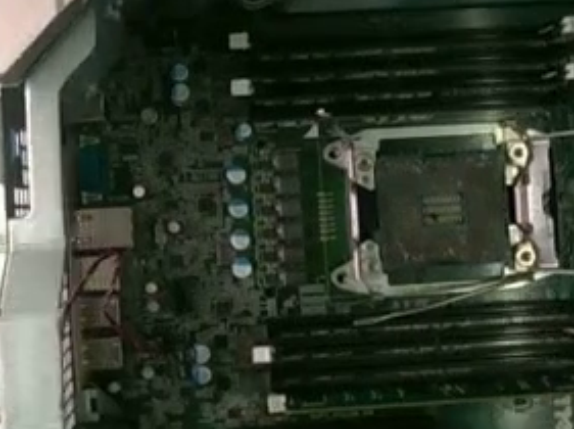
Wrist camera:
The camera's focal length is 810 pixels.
depth at the point at (60, 399) (millimeters): 206
viewer distance to the point at (446, 127) (millimeters): 371
spatial distance the point at (325, 385) to the point at (462, 197) (millimeters): 103
the point at (103, 262) distance from lens (millimeters): 327
lens-to-point at (325, 385) distance (millimeters): 364
the point at (489, 235) camera range (millimeters): 373
the point at (60, 399) / the point at (446, 127) distance (millimeters): 227
